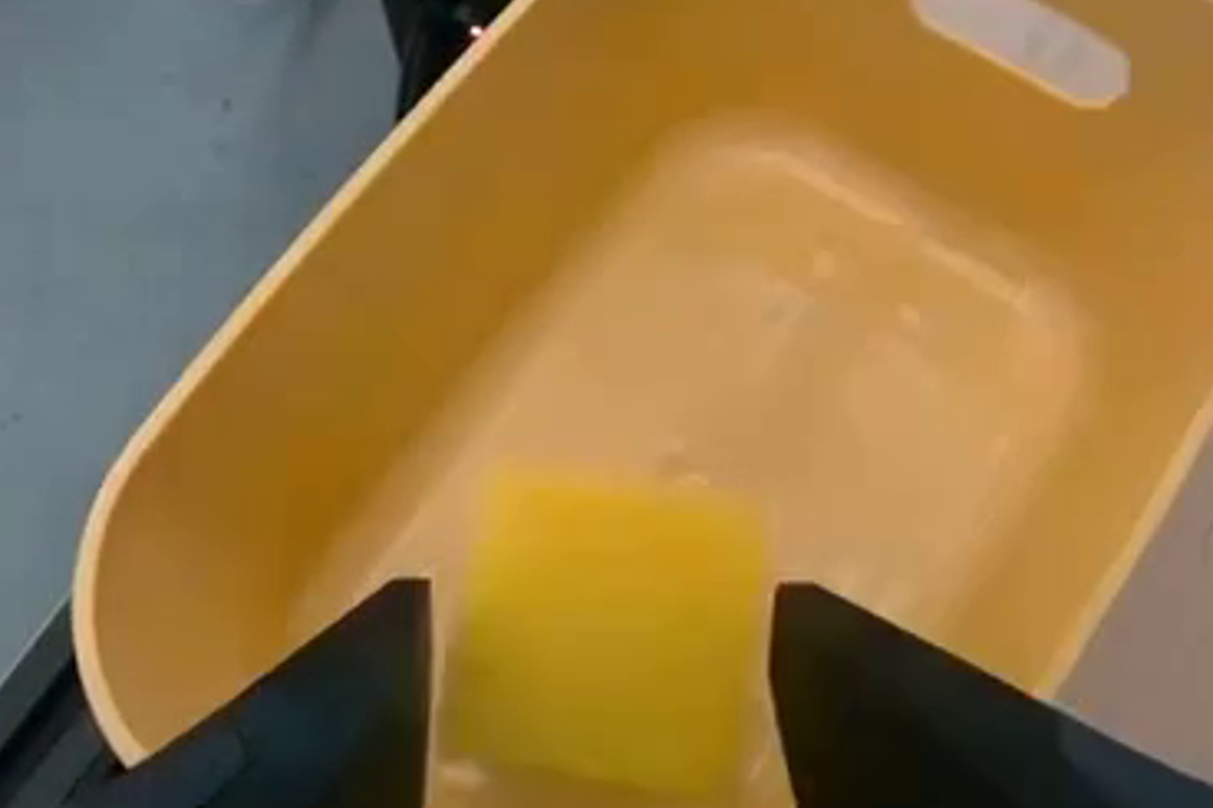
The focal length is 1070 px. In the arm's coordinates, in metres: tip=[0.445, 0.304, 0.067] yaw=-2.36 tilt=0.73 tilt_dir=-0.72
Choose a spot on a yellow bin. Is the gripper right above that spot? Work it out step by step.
Yellow bin: pixel (1026, 351)
Where the gripper would land: (604, 664)
Gap right in the picture ≈ 0.071 m
Gap up in the picture ≈ 0.058 m
Picture right, in the arm's axes = (cos(yaw), sin(yaw)) = (cos(-2.36), sin(-2.36)) = (-0.710, -0.704)
Picture up, in the arm's axes = (-sin(yaw), cos(yaw)) = (0.704, -0.710)
Move = gap right · picture right + gap up · picture up = 0.071 · (-0.710, -0.704) + 0.058 · (0.704, -0.710) = (-0.010, -0.091) m
Goal = tip + move = (0.445, 0.304) + (-0.010, -0.091) = (0.435, 0.213) m
Distance to move = √((-0.010)² + (-0.091)²) = 0.092 m
Lined up (within 0.02 m)? 0.092 ≥ 0.02, so no
